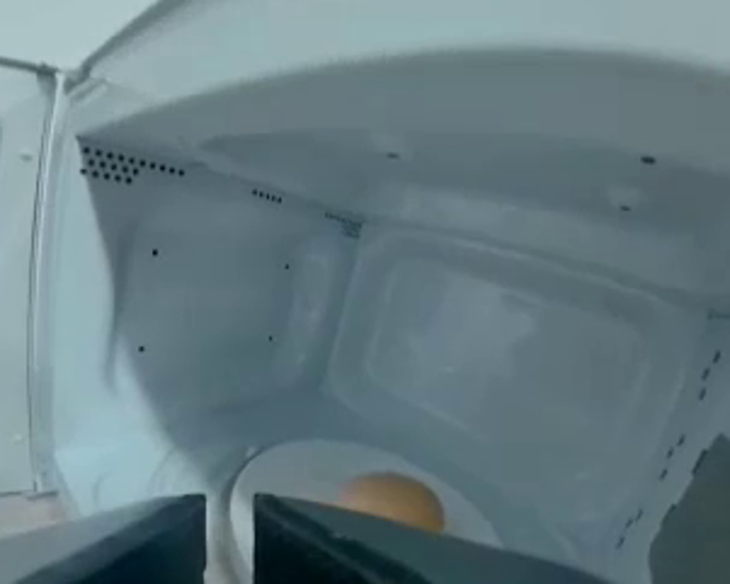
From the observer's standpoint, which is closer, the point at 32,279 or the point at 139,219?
the point at 32,279

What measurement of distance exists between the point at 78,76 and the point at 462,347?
1.004 feet

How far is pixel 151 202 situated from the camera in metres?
0.160

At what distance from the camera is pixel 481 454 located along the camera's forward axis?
29.2cm

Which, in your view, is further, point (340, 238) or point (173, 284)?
point (340, 238)

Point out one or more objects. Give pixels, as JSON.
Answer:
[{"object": "white plate", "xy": [304, 476]}]

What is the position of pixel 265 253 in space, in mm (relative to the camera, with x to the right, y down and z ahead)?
(-70, -29, 259)

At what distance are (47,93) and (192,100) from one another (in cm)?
10.3

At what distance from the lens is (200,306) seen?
224mm

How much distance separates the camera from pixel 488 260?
0.293m

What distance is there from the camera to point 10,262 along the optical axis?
0.357 ft

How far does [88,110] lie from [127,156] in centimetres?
3.4

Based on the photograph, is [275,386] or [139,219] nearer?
[139,219]

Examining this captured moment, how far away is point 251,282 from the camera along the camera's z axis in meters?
0.259

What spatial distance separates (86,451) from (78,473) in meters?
0.014

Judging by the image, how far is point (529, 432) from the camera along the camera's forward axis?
0.916ft

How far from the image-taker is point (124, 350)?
178mm

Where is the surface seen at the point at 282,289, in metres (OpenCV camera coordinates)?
(-0.065, -0.002, 0.290)
